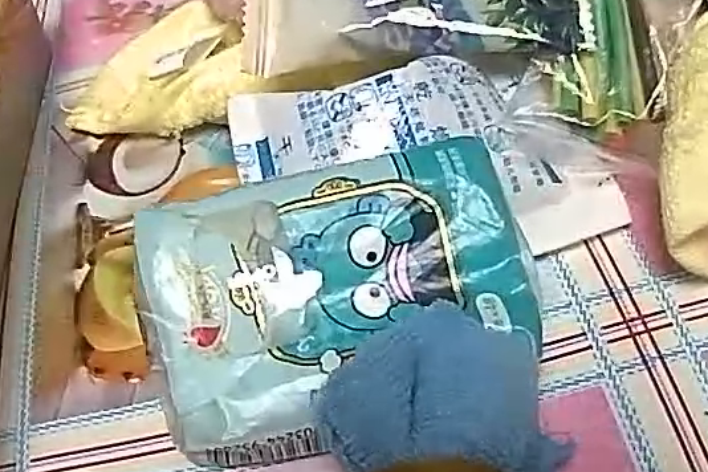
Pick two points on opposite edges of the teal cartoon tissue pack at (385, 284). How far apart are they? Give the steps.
Real size ≈ 7.9 cm
Opposite edges: (153, 357), (527, 241)
Size in pixels = √((527 - 153)² + (357 - 241)²) = 392 px
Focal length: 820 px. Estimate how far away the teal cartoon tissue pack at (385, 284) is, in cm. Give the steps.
Distance = focal length × real size / size in pixels = 820 × 7.9 / 392 = 16.5 cm
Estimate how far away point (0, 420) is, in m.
0.18
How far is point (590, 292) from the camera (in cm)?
17.8
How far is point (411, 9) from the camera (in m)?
0.19
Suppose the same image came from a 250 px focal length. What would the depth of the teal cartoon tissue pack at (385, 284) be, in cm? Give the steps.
Distance = focal length × real size / size in pixels = 250 × 7.9 / 392 = 5.0 cm
